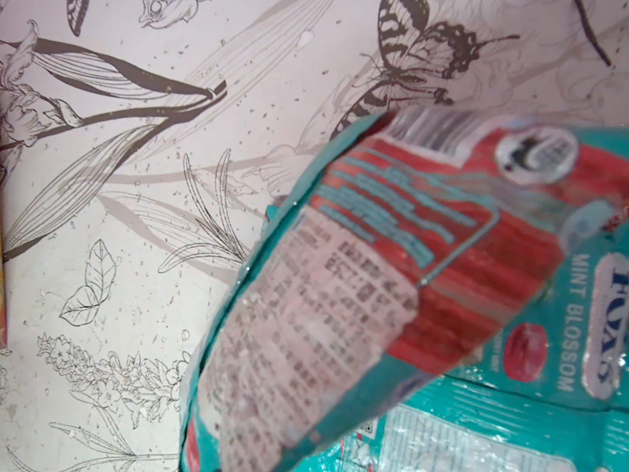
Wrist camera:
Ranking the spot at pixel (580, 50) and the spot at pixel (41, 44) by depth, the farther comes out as the spot at pixel (41, 44).
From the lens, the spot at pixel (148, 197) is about 24.9 cm away.
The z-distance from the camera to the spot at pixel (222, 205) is 23.3 cm.
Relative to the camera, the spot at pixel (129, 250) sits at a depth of 24.9 cm.
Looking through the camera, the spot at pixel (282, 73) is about 23.2 cm away.
